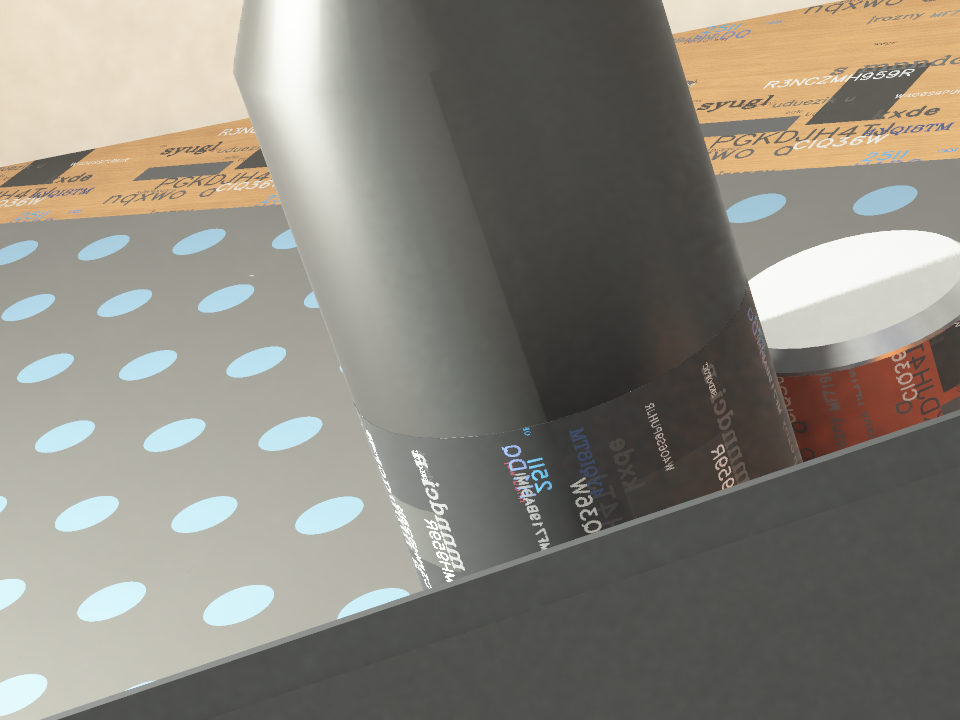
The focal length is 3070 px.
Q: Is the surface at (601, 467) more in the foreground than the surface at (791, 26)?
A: yes
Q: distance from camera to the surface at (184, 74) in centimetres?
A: 367.5
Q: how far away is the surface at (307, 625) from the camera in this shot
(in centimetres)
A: 91.8
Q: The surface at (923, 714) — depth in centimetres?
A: 50.9
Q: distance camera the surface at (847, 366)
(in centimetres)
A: 68.5
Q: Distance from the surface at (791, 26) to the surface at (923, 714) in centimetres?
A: 290.2
